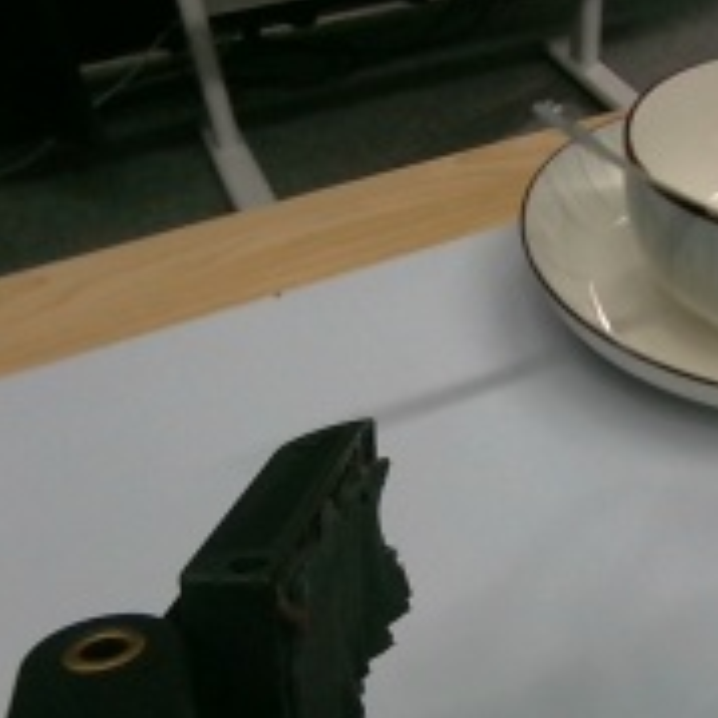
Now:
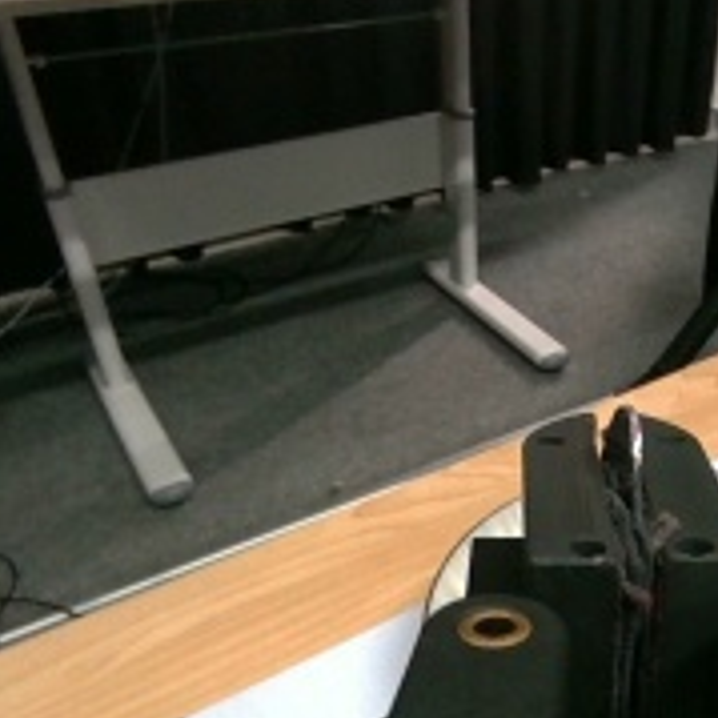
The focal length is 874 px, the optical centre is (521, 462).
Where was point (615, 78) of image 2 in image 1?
out of view
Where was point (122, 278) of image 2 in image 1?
[235, 44]
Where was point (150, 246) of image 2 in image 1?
[265, 0]
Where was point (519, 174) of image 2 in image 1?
out of view
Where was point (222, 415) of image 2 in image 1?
[330, 183]
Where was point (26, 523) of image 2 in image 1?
hidden
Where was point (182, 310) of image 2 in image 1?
[293, 79]
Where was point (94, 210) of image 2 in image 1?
out of view
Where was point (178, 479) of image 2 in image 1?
hidden
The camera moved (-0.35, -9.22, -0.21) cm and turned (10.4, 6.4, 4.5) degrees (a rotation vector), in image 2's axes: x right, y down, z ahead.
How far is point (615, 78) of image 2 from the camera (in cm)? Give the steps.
Same point in image 1: out of view, so can't triangulate
Depth by eye ≈ 249.3 cm
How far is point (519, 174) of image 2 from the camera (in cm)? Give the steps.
Same point in image 1: out of view, so can't triangulate
Depth by eye ≈ 243.3 cm
